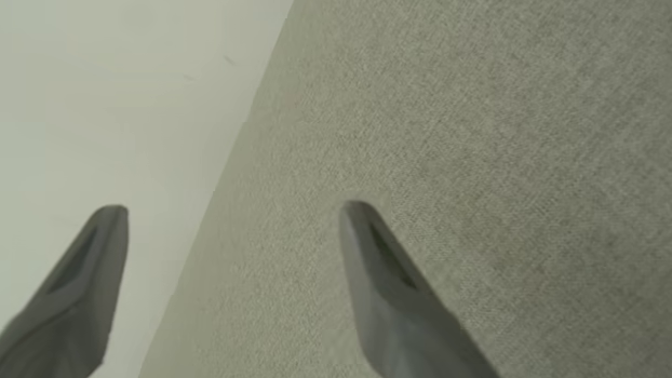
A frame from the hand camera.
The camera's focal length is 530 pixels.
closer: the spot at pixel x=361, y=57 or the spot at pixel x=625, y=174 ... the spot at pixel x=625, y=174
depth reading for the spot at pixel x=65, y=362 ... 7.5 cm
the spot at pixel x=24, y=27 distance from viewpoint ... 50.8 cm
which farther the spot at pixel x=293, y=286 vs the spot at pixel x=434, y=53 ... the spot at pixel x=293, y=286
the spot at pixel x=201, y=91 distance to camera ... 59.5 cm
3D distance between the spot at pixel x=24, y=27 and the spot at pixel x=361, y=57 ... 42.0 cm
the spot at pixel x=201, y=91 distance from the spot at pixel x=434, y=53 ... 42.4 cm
